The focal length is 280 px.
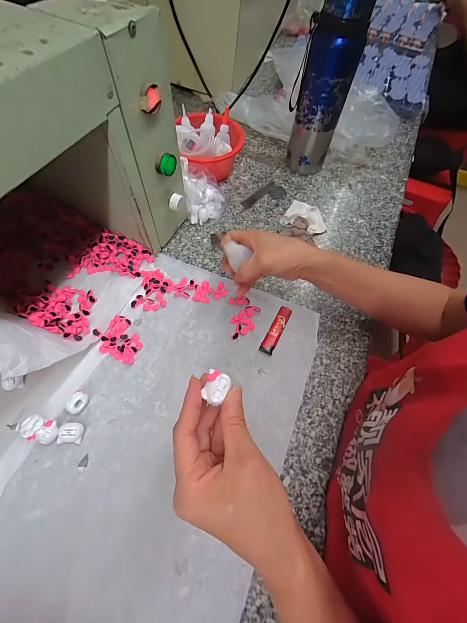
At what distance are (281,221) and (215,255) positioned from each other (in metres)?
0.14

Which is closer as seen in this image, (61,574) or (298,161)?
(61,574)

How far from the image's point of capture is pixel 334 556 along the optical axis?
301mm

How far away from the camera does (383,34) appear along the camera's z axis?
2.727 ft

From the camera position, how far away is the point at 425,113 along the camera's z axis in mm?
669

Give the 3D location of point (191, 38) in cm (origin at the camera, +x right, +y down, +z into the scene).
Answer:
(-10.4, -67.4, 64.5)

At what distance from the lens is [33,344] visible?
32.2 cm

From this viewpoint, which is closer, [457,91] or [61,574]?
[61,574]

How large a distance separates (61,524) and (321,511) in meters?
0.28

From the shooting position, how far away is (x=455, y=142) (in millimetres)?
1070

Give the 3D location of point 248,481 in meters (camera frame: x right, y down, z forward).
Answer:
(0.010, 0.110, 0.195)

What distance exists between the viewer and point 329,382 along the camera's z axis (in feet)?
1.29

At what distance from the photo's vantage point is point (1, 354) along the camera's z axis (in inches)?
11.45

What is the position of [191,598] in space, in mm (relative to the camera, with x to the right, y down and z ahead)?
(-40, 272, 295)

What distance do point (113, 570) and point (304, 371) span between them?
0.29 meters

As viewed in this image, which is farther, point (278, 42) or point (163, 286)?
point (278, 42)

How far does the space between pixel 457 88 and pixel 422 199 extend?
44.2 cm

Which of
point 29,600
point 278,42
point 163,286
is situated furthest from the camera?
point 278,42

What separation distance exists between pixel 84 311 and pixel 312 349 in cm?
32.4

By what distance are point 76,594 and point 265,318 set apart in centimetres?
35.2

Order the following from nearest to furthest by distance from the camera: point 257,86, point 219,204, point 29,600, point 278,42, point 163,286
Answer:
point 29,600 < point 163,286 < point 219,204 < point 257,86 < point 278,42

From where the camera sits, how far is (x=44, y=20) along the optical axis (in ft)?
0.69

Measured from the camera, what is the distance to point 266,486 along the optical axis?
197 mm
